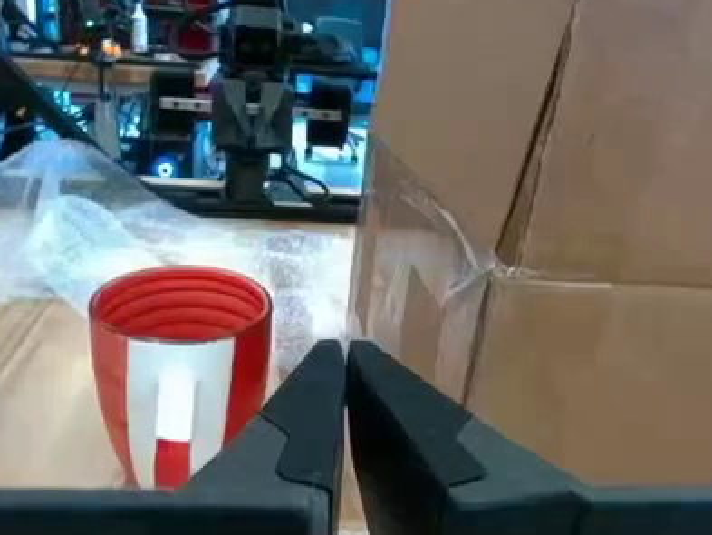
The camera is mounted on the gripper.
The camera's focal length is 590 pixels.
For this image, determine the depth of point 593,194. (Unit: m) A rough figure will do.
0.19 m
From this vantage point, how far off is point 682,133 in m? A rough figure will do.
0.19 m
Distance from point 593,194 to point 290,127 in m? A rough figure will do.
0.40 m
I'd like the distance from the camera to point 622,223. (Unit: m) A rough figure will do.
0.20 m
